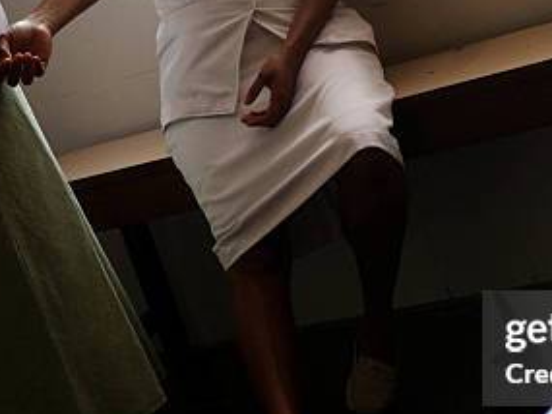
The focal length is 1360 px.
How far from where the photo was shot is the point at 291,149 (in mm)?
3142

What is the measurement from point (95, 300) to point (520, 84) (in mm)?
1093

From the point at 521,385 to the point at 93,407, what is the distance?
100cm

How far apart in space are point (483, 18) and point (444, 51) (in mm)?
139

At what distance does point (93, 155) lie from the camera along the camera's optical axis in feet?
13.3

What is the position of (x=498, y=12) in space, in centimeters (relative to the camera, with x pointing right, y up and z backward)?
(59, 52, -361)

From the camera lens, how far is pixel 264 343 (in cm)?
313

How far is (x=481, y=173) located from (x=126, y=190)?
0.96 m

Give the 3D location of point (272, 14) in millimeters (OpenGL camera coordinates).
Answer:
(-9, 466, -3310)

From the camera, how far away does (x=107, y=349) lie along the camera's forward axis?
308 cm

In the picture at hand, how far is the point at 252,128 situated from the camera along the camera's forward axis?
320cm

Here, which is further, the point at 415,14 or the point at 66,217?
the point at 415,14

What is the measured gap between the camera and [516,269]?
3.76m

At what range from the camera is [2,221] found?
116 inches

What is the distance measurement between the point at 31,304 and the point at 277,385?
0.57m

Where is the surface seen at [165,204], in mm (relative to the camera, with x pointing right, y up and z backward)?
(-290, 8, -3631)

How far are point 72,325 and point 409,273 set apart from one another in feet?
3.83

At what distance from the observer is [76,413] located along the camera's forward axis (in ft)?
9.98

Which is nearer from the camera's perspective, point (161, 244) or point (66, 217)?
point (66, 217)

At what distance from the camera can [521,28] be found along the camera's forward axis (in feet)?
11.8
